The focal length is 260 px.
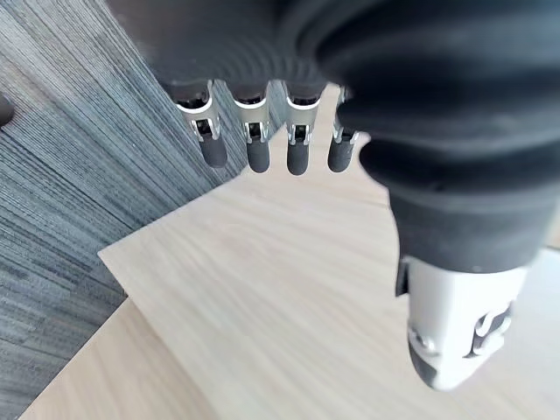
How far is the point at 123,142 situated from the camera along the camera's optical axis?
1.989ft

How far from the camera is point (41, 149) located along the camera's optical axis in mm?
507

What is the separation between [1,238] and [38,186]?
0.115 m

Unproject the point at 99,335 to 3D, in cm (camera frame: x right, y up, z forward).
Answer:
(-46.6, -29.1, 65.6)

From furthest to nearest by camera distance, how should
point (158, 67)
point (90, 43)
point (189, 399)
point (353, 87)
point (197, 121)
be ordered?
point (90, 43), point (189, 399), point (197, 121), point (158, 67), point (353, 87)

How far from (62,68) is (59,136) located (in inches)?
5.01

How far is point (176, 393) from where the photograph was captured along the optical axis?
459 millimetres

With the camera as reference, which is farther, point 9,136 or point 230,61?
point 9,136

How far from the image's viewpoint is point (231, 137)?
0.812 m

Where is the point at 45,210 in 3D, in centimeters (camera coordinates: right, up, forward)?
(-49.0, 1.5, 53.6)

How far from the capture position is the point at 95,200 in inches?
23.47

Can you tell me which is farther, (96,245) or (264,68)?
(96,245)

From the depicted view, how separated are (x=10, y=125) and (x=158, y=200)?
304mm

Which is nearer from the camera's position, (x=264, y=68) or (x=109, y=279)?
(x=264, y=68)

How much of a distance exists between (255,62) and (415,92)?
0.041m

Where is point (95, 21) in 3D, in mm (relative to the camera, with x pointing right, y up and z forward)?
(-375, 384, 514)

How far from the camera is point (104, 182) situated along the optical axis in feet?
1.963

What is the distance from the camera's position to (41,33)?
1.518 ft

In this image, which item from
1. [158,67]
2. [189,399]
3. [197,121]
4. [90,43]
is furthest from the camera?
[90,43]

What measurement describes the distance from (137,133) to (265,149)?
560 mm

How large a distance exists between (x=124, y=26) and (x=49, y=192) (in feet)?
2.117

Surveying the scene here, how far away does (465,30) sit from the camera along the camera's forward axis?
39 millimetres

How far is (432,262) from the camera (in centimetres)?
5.2
